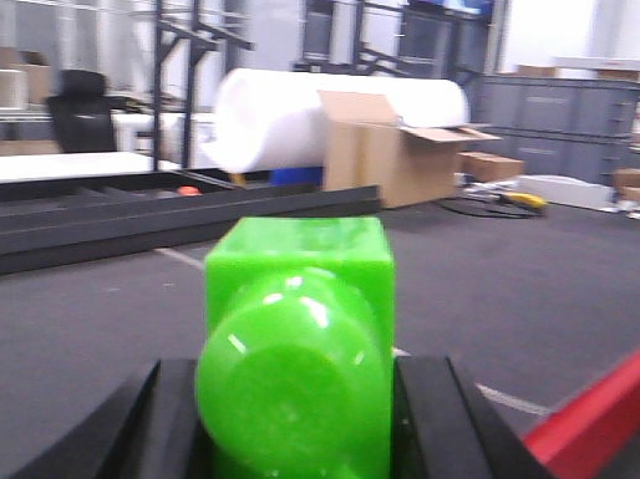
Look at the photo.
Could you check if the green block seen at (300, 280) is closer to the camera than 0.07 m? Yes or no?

no

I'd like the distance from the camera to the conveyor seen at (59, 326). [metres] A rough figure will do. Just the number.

0.94

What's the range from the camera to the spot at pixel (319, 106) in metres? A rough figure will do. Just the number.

1.97

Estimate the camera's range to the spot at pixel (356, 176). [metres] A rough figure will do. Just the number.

1.82

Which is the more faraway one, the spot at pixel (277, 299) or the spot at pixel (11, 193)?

spot at pixel (11, 193)

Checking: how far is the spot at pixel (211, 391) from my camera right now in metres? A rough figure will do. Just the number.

0.09

